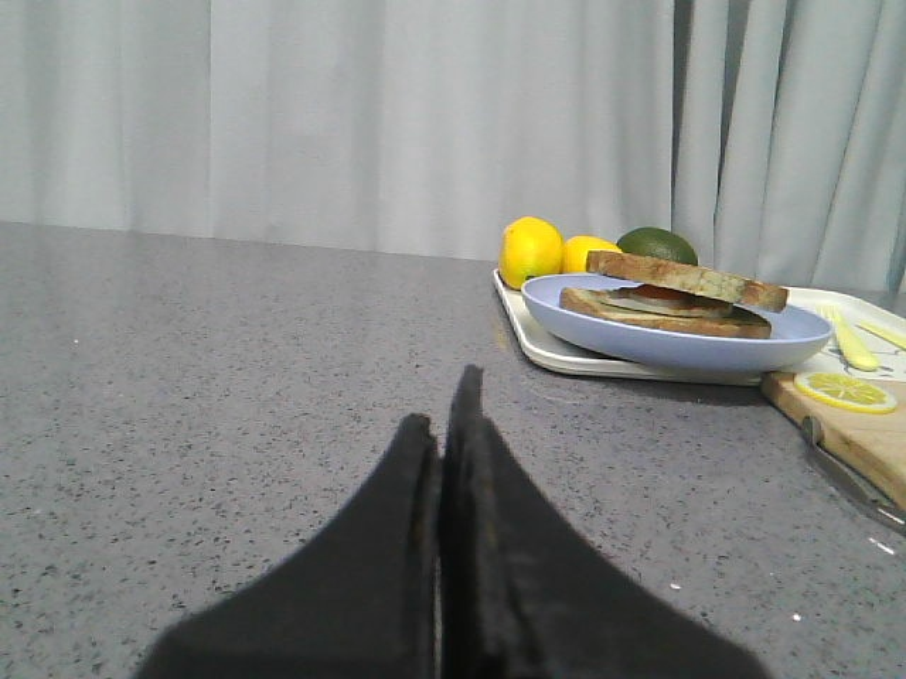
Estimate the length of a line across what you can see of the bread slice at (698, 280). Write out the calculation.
Actual size ≈ 14.1 cm
Opposite edges: (587, 256), (786, 300)
Apparent size = √((786 - 587)² + (300 - 256)²) = 204 px
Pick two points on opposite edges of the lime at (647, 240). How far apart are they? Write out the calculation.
Actual size ≈ 6.9 cm
Opposite edges: (621, 236), (694, 249)
Apparent size = √((694 - 621)² + (249 - 236)²) = 74 px
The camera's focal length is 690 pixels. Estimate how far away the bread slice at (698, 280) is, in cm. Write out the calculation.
Distance = focal length × actual size / apparent size = 690 × 14.1 / 204 = 47.7 cm
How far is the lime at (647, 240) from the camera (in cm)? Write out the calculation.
Distance = focal length × actual size / apparent size = 690 × 6.9 / 74 = 64.3 cm
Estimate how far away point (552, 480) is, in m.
0.34
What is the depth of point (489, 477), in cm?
9.5
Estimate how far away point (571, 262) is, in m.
0.67
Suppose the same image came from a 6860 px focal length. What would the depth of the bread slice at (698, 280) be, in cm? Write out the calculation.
Distance = focal length × actual size / apparent size = 6860 × 14.1 / 204 = 474.1 cm
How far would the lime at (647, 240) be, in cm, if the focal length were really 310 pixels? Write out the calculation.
Distance = focal length × actual size / apparent size = 310 × 6.9 / 74 = 28.9 cm
